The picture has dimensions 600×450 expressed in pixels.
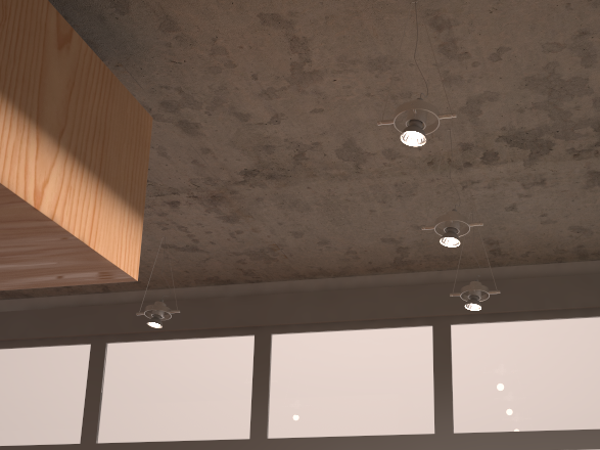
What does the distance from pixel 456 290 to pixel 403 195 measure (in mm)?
1004

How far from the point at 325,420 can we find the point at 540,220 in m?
1.59

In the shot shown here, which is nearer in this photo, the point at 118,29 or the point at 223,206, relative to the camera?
the point at 118,29

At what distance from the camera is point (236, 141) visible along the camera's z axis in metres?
3.64

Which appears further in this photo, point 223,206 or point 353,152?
point 223,206

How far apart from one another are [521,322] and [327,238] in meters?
1.14

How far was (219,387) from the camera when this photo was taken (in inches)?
200

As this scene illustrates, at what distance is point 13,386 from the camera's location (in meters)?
5.45

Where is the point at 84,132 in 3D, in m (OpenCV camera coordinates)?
(-0.61, -0.26, 2.62)

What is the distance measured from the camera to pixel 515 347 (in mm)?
4691

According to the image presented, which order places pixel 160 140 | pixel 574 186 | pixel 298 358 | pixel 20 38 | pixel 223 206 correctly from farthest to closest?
pixel 298 358
pixel 223 206
pixel 574 186
pixel 160 140
pixel 20 38

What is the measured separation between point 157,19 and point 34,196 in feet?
2.75

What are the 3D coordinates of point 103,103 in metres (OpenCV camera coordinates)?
(-0.58, -0.36, 2.75)

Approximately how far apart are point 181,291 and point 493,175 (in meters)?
2.25

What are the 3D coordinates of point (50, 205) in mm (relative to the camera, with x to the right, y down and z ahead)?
(-648, -50, 2408)

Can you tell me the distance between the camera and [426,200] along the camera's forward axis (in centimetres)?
411

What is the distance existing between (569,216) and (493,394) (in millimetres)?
1051

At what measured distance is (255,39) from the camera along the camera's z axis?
298 cm

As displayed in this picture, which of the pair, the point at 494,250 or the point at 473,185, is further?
the point at 494,250

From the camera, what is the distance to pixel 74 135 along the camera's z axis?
2.56m

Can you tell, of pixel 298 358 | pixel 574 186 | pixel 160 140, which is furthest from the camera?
pixel 298 358

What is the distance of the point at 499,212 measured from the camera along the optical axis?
4.20 meters

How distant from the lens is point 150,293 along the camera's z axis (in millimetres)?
5440
